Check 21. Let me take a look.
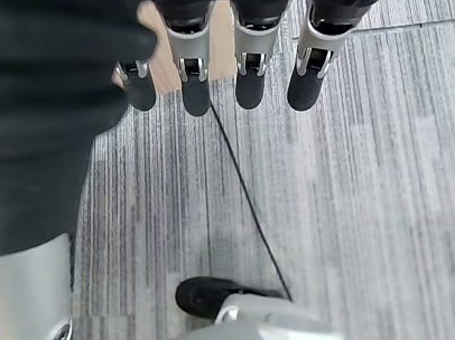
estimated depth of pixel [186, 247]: 54.3 cm
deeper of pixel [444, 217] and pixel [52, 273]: pixel [444, 217]
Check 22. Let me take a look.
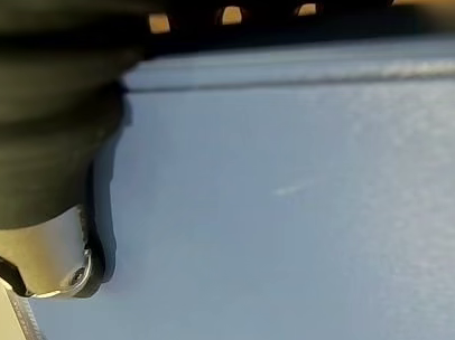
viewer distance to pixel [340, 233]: 7.3 cm
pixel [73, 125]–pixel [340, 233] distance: 5.9 cm
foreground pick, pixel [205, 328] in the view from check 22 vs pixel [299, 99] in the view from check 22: pixel [299, 99] in the view from check 22
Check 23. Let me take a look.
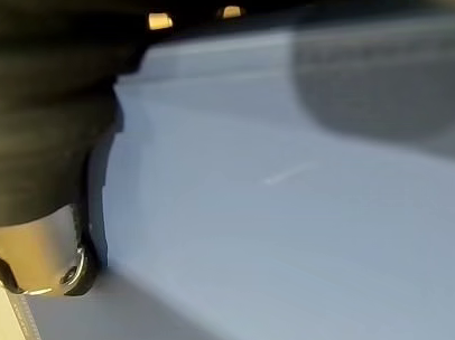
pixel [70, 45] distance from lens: 6.8 cm
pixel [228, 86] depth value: 7.0 cm
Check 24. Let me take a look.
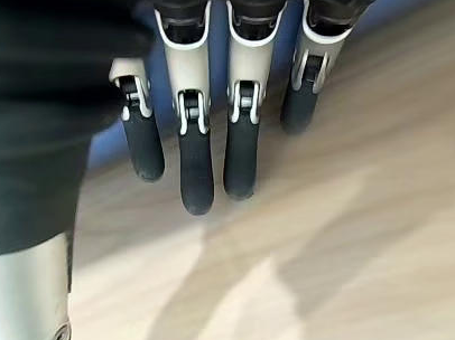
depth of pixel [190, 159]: 15.3 cm
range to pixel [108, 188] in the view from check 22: 8.5 cm
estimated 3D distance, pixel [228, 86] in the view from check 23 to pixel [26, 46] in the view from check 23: 3.9 cm
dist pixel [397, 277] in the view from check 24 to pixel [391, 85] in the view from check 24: 8.3 cm
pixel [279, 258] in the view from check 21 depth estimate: 54.1 cm
